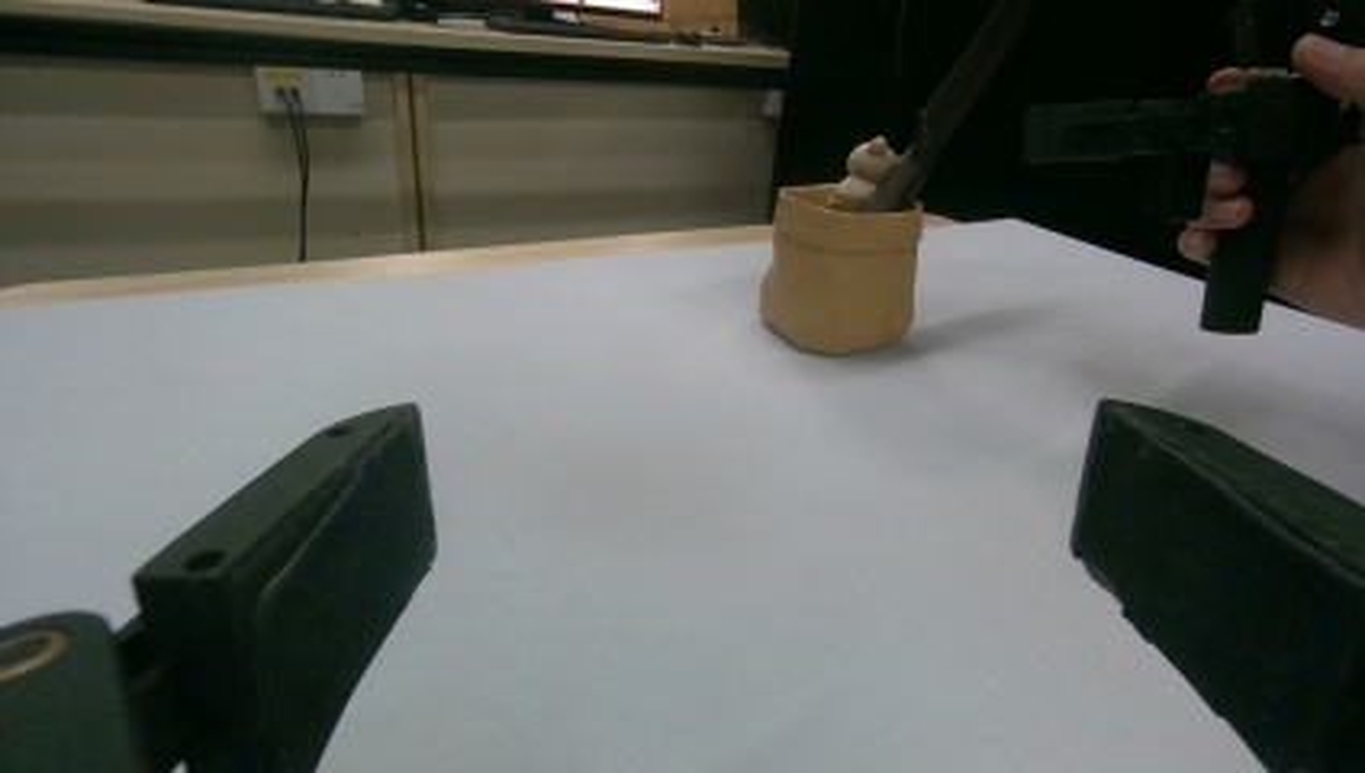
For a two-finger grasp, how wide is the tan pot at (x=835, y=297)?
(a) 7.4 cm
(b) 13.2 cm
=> a
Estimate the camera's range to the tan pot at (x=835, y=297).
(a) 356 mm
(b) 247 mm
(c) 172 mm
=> a
